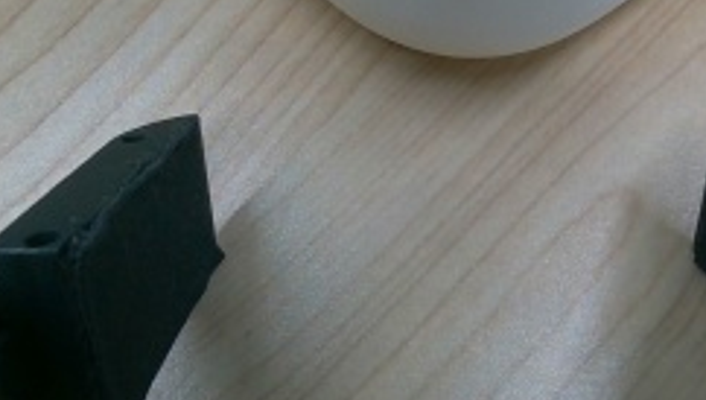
**Give me the range from the camera to the surface at (511, 176). In cm, please. Just the number.**
11.8

**The surface at (112, 39) — depth in cm? Just the number.**
13.5

**What's the z-distance of the surface at (59, 59) from the camera in cm? Just the number.**
13.3

**I want to know how far the surface at (672, 252) is from the camera. In cm, please. Just the number.**
11.1

**Which is the closer of the two, the surface at (153, 200) or the surface at (441, 83)?**
surface at (153, 200)

**How far would I have to move to get from the surface at (112, 39) to the surface at (334, 18) in a straight line in cm? Just the number.**
4.6

**So how far away from us is the surface at (334, 18) in this picture in cm? Just the number.**
13.3

